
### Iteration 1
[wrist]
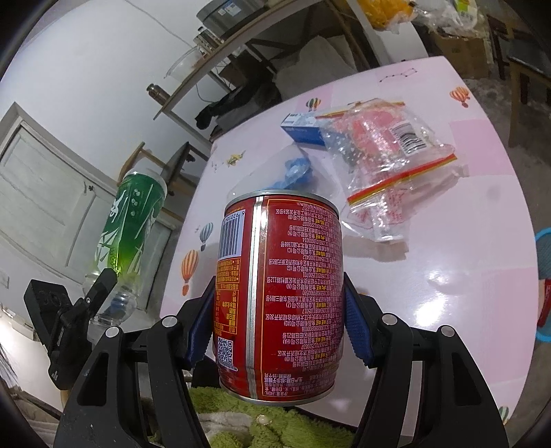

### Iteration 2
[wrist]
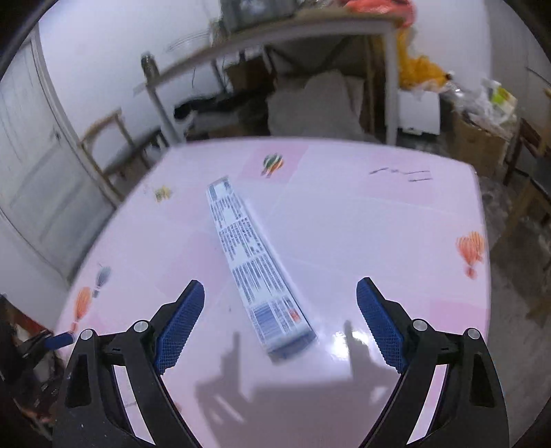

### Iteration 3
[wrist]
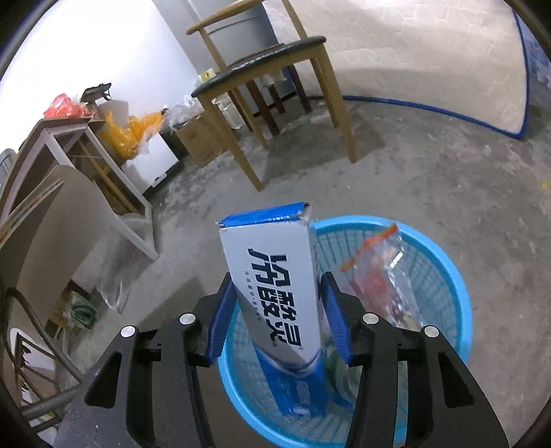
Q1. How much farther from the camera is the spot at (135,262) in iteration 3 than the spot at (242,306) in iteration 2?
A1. 0.576m.

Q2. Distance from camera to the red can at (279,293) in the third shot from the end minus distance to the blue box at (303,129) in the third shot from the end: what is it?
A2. -0.221m.

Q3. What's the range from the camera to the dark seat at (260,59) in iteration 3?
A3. 0.442m.

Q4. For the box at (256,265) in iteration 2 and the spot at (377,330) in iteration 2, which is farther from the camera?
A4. The box at (256,265) in iteration 2.

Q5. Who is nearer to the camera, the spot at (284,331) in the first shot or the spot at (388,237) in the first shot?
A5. The spot at (284,331) in the first shot.

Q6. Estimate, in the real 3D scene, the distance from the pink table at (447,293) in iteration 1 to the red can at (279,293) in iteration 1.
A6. 0.154m.

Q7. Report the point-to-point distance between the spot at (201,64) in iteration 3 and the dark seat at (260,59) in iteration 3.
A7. 1.224m.

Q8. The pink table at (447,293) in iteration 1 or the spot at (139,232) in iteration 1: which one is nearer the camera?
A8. The pink table at (447,293) in iteration 1.

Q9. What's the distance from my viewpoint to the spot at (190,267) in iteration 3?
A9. 0.618m.

